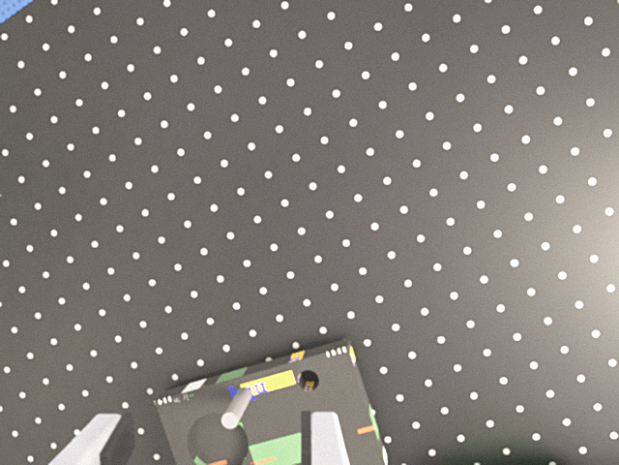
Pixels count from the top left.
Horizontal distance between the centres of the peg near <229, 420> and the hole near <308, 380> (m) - 0.038 metres
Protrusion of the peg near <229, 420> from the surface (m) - 0.033 metres
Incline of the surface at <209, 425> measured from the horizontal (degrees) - 0°
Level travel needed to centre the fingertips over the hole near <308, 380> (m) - 0.049 metres
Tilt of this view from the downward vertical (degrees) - 8°
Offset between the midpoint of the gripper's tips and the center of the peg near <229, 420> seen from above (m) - 0.065 metres
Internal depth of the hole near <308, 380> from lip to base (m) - 0.013 metres
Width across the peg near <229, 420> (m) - 0.009 metres
